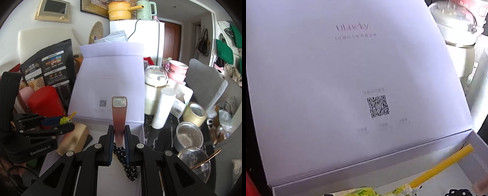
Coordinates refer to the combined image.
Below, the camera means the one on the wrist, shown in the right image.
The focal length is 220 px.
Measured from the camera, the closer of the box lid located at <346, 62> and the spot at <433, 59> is the box lid located at <346, 62>.
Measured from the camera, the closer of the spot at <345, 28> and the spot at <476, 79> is the spot at <345, 28>.
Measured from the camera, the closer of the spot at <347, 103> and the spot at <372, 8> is the spot at <347, 103>.
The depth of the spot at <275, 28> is 20.5 cm.
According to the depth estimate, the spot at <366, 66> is 21.6 cm from the camera.
